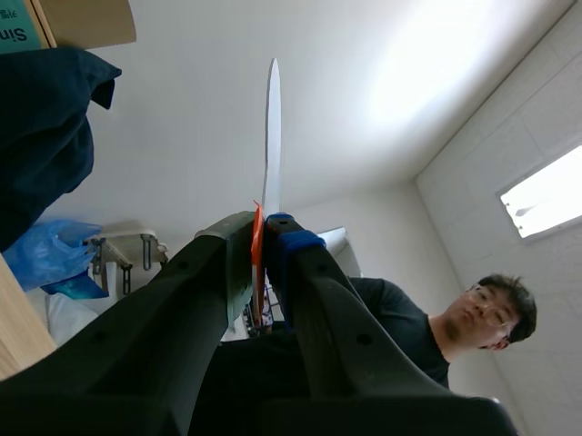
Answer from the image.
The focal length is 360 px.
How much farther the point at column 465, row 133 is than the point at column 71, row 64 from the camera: 165.0 cm.
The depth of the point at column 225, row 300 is 10.2 cm.
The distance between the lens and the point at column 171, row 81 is 114.4 cm.
